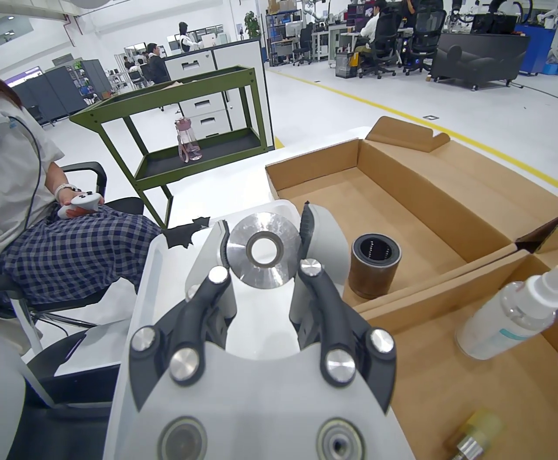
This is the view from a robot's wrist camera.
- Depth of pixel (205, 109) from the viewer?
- 193.6 cm
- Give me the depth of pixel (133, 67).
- 414.9 cm
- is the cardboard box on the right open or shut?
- open, with its flap folded out
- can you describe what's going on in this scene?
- a gripper is holding a round metal part with a hole in the middle, next to cardboard boxes that hold a dark metal cylinder and a white bottle. someone in plaid bottoms sits on the left holding a white controller, with a green cart behind them. the background is a bright, open workspace with desks, office chairs and a few other people.
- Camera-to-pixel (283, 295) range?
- 28.8 cm
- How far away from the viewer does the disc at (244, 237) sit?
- 11.4 cm
